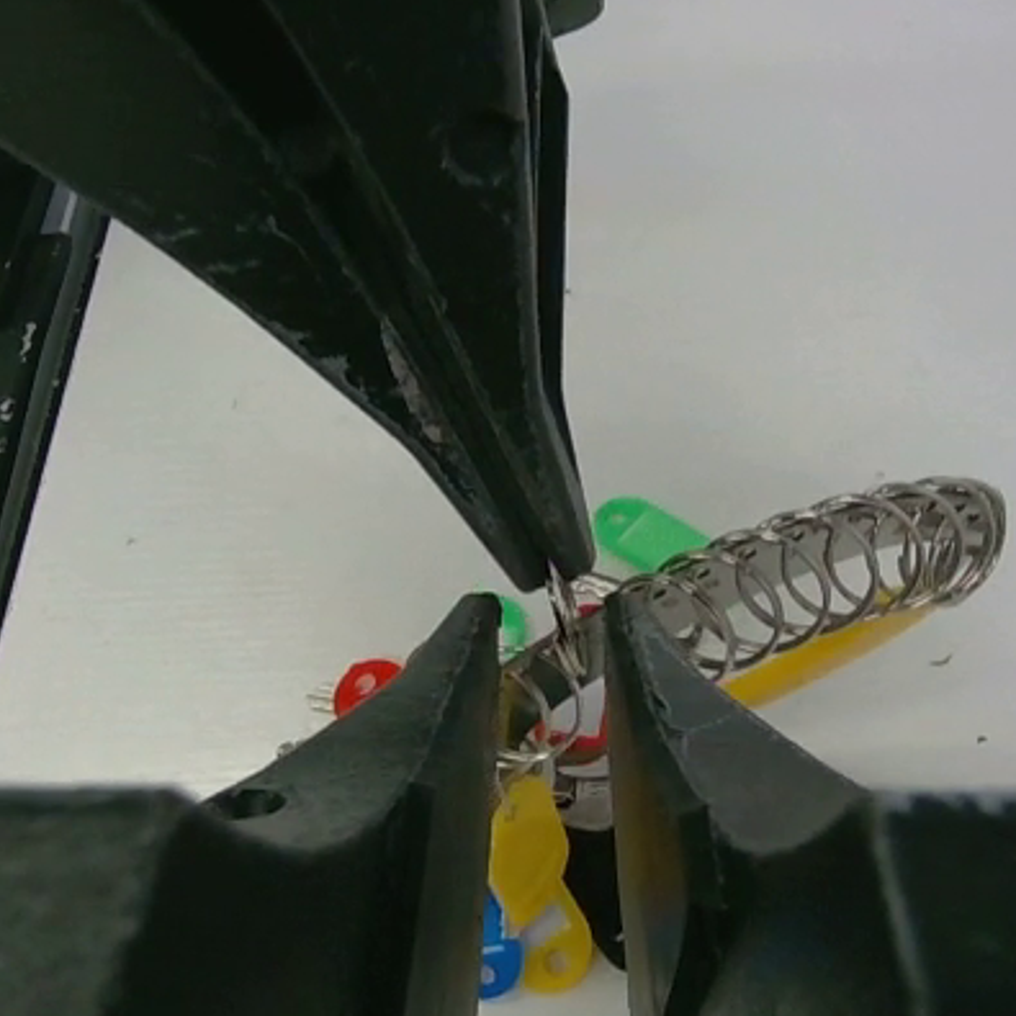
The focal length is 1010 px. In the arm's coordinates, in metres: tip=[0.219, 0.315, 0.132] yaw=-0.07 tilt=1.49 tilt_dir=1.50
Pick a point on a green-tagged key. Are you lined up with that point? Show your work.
Green-tagged key: pixel (636, 531)
Where the gripper would land if lowered vertically: (552, 641)
Error right in the image ≈ 0.027 m
Error up in the image ≈ 0.091 m
Image right, in the arm's axes = (cos(yaw), sin(yaw)) = (cos(-0.07), sin(-0.07)) = (0.998, -0.070)
Image up, in the arm's axes = (-sin(yaw), cos(yaw)) = (0.070, 0.998)
Move = error right × image right + error up × image up = 0.027 × (0.998, -0.070) + 0.091 × (0.070, 0.998) = (0.033, 0.089) m
New position = tip + move = (0.219, 0.315) + (0.033, 0.089) = (0.252, 0.404) m
Length of the move = √(0.033² + 0.089²) = 0.095 m
Lined up (within 0.02 m)? 0.095 ≥ 0.02, so no
